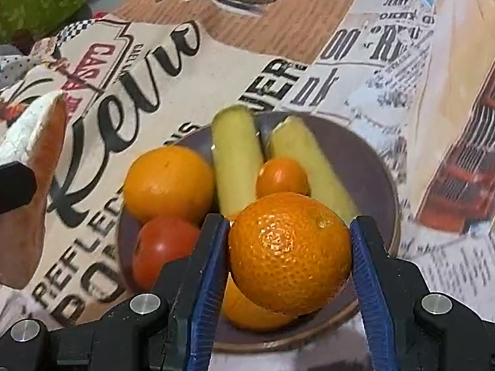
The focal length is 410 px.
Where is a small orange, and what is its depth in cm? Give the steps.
Position in the image: (282, 178)
Edge pixels: (256, 179), (306, 175)
Span in pixels = √((306 - 256)² + (179 - 175)²) = 50 px
Real span ≈ 2.9 cm
Distance = focal length · real span / span in pixels = 410 · 2.9 / 50 = 23.8 cm
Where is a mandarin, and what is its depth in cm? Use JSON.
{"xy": [290, 253], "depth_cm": 10.2}
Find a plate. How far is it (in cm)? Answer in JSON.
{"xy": [377, 175], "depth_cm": 27.0}
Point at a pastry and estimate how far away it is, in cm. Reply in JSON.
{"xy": [16, 244], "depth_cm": 14.4}
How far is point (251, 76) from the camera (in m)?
0.410
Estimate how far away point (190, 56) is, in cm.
43.1
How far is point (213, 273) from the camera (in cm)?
9.2
